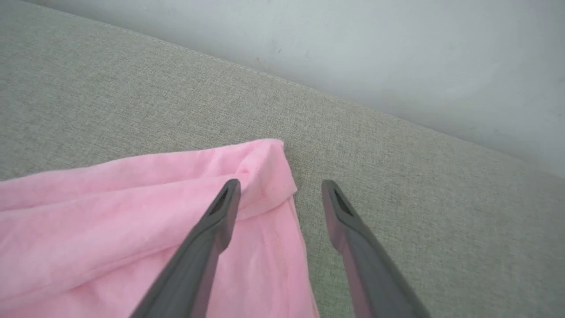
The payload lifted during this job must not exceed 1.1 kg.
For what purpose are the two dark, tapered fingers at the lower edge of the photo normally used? Gripping and holding objects
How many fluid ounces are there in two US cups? There are 16 US fluid ounces in two US cups.
Find the distance between the spot at (265, 167) and the camera. Report lengths in cm. Return JSON. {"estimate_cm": 14.6}
Now determine: the spot at pixel (484, 20) or the spot at pixel (320, 260), which is farther from the camera? Return JSON. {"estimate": "spot at pixel (484, 20)"}
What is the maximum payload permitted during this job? The maximum permitted payload is 1.1 kg.
Farther one, the spot at pixel (265, 198) or the pale wall at (352, 44)? Return JSON. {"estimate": "pale wall at (352, 44)"}
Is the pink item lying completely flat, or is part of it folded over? Partly folded over
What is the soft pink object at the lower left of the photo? A piece of fabric
